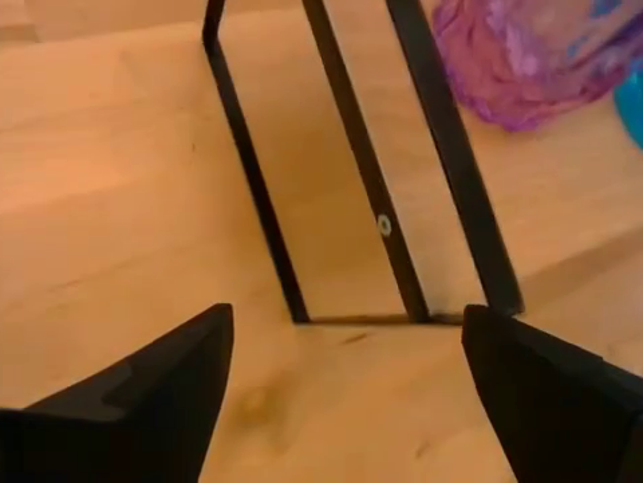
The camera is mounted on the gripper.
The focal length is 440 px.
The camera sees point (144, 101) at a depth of 26.6 cm.
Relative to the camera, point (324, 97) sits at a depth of 31.3 cm.
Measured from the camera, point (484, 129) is 36.3 cm away.
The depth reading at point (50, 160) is 24.1 cm.
